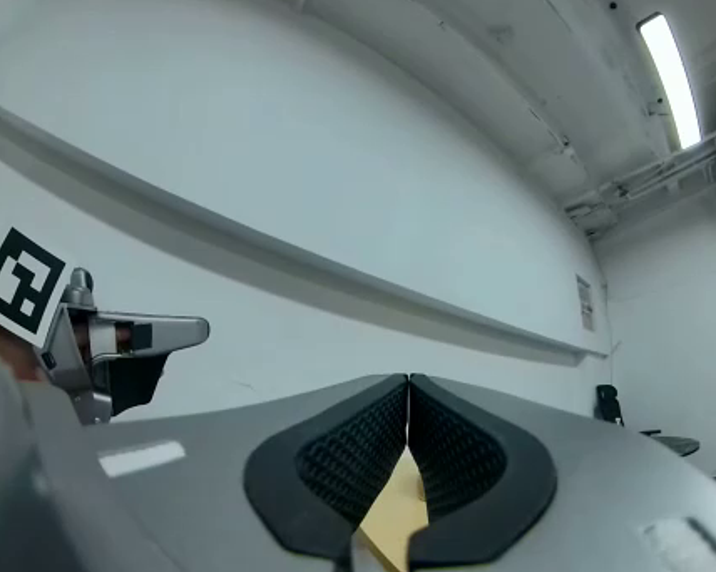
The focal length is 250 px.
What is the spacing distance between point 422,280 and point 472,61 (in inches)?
64.97

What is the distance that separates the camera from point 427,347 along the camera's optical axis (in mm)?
1235

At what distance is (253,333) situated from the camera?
93.0 cm

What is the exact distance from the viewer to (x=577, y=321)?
1.727 m

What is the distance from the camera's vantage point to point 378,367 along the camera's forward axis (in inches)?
43.56

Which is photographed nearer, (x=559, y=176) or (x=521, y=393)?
(x=521, y=393)

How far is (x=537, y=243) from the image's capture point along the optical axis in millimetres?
1686

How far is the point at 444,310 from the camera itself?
1252 millimetres

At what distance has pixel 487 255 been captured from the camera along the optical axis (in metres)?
1.345

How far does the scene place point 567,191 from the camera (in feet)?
6.503

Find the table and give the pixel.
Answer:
(397, 512)

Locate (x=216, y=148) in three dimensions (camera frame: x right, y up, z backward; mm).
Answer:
(-559, 500, -847)

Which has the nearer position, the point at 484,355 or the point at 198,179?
the point at 198,179

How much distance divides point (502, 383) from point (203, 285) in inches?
65.73

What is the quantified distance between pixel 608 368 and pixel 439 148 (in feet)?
9.841

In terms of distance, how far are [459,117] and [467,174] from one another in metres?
0.632

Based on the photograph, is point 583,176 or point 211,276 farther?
point 583,176

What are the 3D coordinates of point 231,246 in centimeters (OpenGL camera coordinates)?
(-49.6, 14.3, -96.3)
